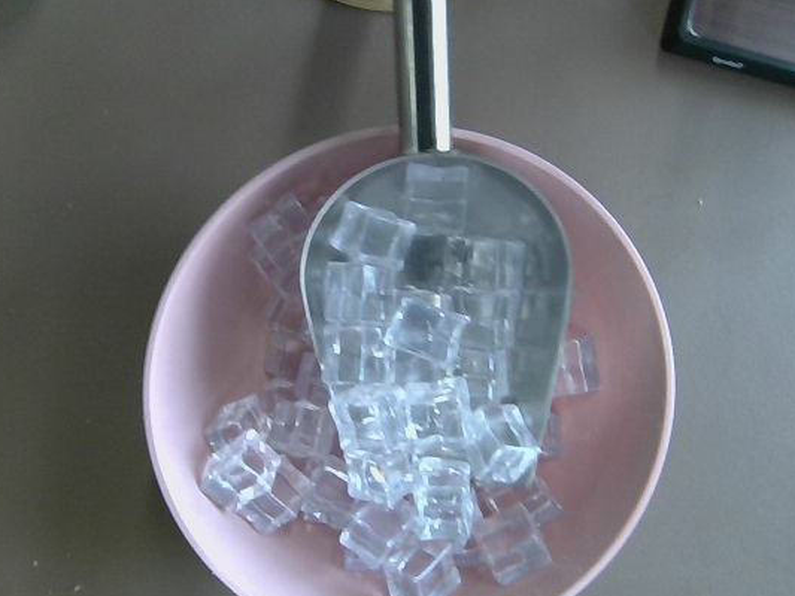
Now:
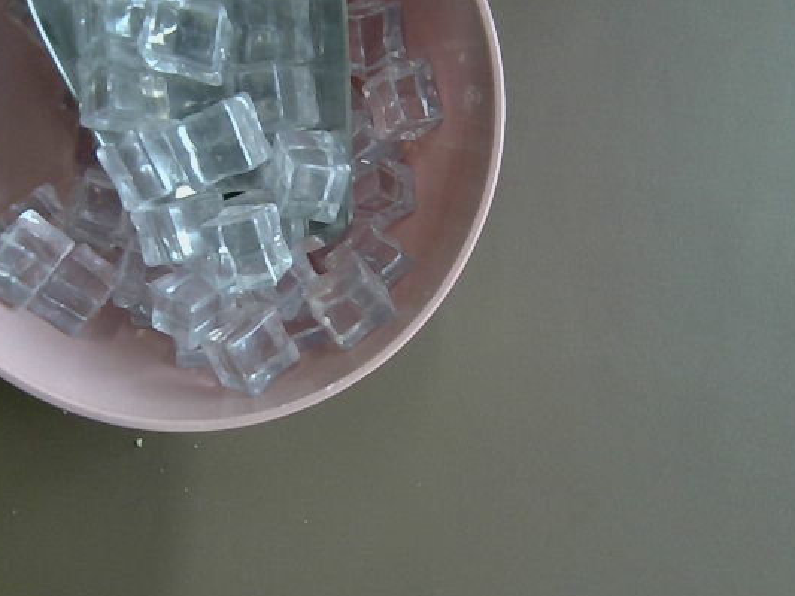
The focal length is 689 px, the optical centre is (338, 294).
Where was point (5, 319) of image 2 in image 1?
[218, 521]
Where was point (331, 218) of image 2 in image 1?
[512, 480]
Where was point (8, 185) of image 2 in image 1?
[217, 388]
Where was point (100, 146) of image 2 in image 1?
[331, 399]
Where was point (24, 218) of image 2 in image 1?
[247, 438]
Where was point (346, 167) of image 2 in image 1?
[534, 446]
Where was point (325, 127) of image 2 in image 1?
[513, 399]
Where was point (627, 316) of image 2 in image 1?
[710, 547]
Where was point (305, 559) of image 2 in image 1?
out of view
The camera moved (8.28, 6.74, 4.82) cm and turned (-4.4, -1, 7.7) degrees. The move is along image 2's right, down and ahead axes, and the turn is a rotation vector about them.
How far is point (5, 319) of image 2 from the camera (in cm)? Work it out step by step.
Match in image 1: (218, 521)
Lens distortion: small
Corrected for the turn = (218, 521) rotated by (4.4, 1, -7.7) degrees = (260, 476)
Shift in x = 260 - 5 = 255 px
Pixels from centre = 260 - 338 = -78 px
Depth = (focal length · move right - pixels from centre · move ahead) / shift = (689 · 8.28 - (-78) · 4.82) / 255 = (5704.92 - (-375.96)) / 255 = 6080.88 / 255 = 23.8 cm
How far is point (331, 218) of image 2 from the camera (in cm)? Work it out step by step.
Match in image 1: (512, 480)
Lens distortion: small
Corrected for the turn = (512, 480) rotated by (4.4, 1, -7.7) degrees = (542, 400)
Shift in x = 542 - 331 = 211 px
Pixels from centre = 542 - 338 = 204 px
Depth = (focal length · move right - pixels from centre · move ahead) / shift = (689 · 8.28 - 204 · 4.82) / 211 = (5704.92 - 983.28) / 211 = 4721.64 / 211 = 22.4 cm
